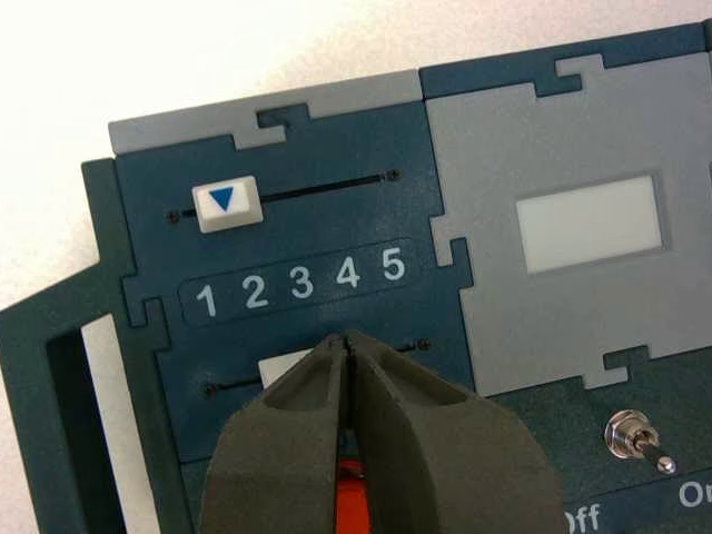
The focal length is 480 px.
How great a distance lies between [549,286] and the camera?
0.539 feet

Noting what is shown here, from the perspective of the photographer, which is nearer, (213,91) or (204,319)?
(204,319)

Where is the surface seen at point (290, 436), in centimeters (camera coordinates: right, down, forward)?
(-1.1, 2.7, 7.6)

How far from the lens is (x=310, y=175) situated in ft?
0.492

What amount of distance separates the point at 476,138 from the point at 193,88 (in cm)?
14.1

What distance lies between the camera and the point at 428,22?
0.242 metres

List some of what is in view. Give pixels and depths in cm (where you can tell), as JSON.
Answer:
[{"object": "twin white slider", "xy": [226, 205], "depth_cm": 13.2}, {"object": "number scale", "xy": [299, 280], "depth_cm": 15.0}, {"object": "bottom slider", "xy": [279, 367]}]

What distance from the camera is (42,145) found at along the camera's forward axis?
21.4 cm

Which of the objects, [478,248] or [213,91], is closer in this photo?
[478,248]

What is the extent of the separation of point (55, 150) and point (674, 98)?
25.1 centimetres

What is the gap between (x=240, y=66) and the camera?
228 millimetres

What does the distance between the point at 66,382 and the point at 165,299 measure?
0.044 metres

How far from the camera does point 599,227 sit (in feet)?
0.547

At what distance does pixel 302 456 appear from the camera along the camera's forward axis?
0.071m

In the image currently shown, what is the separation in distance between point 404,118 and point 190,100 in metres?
0.122

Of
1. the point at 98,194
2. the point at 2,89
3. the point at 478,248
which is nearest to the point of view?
the point at 98,194

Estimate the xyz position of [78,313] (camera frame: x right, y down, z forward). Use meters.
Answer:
(-0.085, 0.014, 0.140)

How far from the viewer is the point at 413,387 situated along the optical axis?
9.8 cm
